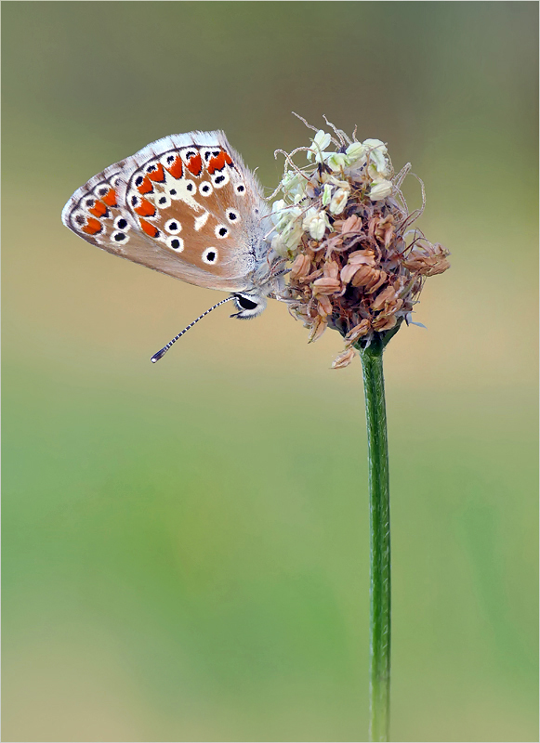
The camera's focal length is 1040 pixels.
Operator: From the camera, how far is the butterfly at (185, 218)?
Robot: The camera is 6.9 cm from the butterfly at (185, 218).
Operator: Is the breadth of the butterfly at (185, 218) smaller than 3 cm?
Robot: yes
